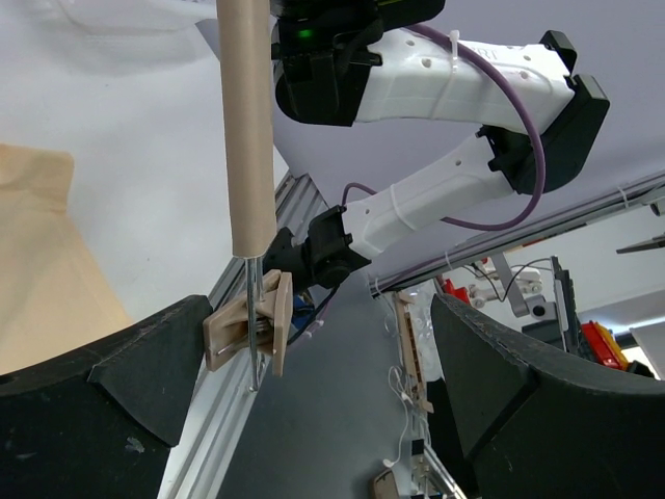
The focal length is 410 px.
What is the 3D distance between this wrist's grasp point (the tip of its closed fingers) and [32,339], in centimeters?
25.8

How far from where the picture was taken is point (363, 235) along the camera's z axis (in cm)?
49.7

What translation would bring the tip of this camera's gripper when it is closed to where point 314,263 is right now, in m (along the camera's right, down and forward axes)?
(-0.022, -0.006, 0.379)

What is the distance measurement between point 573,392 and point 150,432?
0.095 meters

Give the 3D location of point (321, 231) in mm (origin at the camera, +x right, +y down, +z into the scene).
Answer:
(-18, -32, 534)

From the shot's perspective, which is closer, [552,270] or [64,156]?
[64,156]

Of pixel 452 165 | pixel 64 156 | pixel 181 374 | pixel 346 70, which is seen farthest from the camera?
pixel 452 165

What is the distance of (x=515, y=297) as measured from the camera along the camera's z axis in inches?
34.13

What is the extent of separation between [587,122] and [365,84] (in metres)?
0.204

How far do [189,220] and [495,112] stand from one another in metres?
0.350

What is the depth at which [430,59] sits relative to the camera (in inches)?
11.95

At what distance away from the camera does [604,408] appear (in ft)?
0.176

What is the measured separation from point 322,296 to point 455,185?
0.331 meters

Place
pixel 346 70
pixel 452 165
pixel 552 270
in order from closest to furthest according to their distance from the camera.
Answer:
1. pixel 346 70
2. pixel 452 165
3. pixel 552 270

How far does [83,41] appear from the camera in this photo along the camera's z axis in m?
0.438

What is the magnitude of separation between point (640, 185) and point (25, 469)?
88.4 cm

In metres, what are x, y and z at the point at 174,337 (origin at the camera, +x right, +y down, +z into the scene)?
(-0.047, 0.024, 0.118)

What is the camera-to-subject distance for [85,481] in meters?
0.077

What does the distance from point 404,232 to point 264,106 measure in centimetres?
39.5

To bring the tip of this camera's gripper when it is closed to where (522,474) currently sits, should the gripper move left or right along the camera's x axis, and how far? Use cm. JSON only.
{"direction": "right", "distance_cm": 4.3}

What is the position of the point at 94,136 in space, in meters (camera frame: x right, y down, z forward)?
(-0.242, -0.119, 0.404)

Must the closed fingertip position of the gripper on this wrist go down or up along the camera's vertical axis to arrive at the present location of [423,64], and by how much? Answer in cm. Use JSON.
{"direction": "up", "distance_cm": 16.0}

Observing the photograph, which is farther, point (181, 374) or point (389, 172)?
point (389, 172)

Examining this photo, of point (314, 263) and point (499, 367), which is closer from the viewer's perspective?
point (499, 367)

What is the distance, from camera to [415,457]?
78.3cm

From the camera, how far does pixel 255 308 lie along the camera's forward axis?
136mm

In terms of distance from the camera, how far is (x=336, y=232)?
0.518 meters
